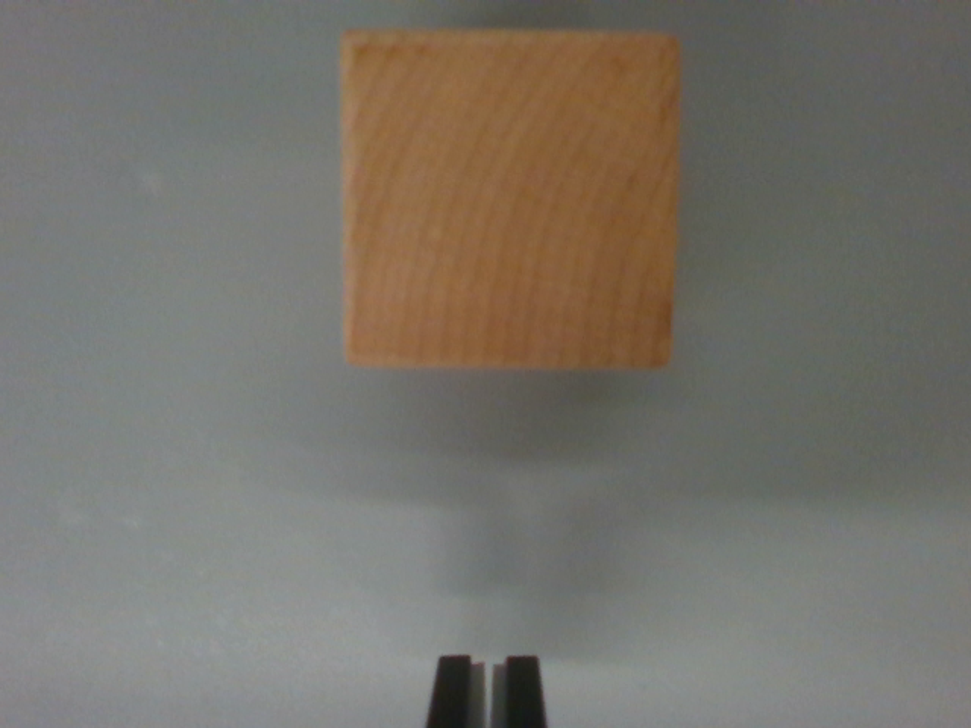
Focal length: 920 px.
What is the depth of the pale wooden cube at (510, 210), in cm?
11.8
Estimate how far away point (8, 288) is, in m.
0.162
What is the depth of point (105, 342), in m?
0.164
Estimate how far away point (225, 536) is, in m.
0.169
